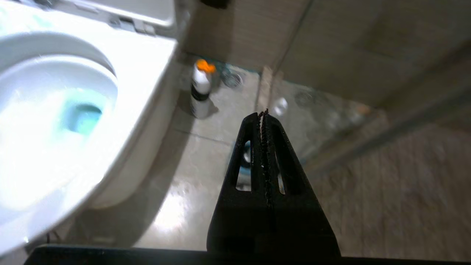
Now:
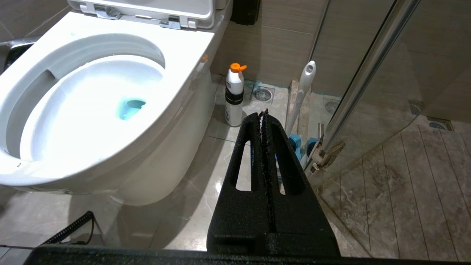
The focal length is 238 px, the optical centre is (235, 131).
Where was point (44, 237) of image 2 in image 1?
out of view
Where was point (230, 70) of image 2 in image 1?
[197, 68]
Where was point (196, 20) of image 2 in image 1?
[155, 26]
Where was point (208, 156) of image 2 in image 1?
[172, 153]
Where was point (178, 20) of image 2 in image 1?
[131, 22]
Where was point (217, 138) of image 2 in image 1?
[182, 132]
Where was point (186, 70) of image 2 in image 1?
[143, 97]
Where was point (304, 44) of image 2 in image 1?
[280, 34]
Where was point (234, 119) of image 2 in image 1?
[200, 113]
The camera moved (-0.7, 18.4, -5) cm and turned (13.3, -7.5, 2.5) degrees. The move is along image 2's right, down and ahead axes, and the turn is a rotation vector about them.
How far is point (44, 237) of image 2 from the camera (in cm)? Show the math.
Same point in image 1: out of view, so can't triangulate
Depth ≈ 68.1 cm
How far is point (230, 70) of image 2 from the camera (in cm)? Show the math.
Same point in image 1: (197, 68)
Lens distortion: small
Corrected for the turn = (197, 68) rotated by (-13.3, 7.5, -2.5) degrees = (228, 126)
Shift in y = 126 - 70 = 56 px
Pixels from centre = 126 - 131 = -5 px
Depth = (focal length * move down - pixels from centre * move ahead) / shift = (238 * 18.4 - (-5) * (-5)) / 56 = (4379.2 - 25) / 56 = 4354.2 / 56 = 77.8 cm
